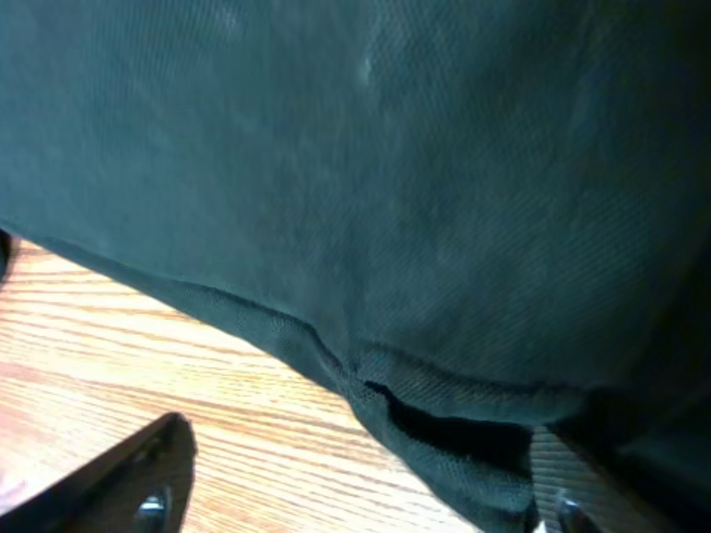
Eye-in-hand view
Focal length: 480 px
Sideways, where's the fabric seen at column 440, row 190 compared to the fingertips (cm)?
I need to move sideways to line up with the fabric seen at column 440, row 190, and the move is 1.3 cm right.

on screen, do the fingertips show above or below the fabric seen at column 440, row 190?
The fingertips appear below the fabric seen at column 440, row 190 in the image.

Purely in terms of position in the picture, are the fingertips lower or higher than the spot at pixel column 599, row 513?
The fingertips are higher in the picture.

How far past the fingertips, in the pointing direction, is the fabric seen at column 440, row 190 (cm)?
In the pointing direction, the distance still to close between the jaws and the fabric seen at column 440, row 190 is 0.6 cm.

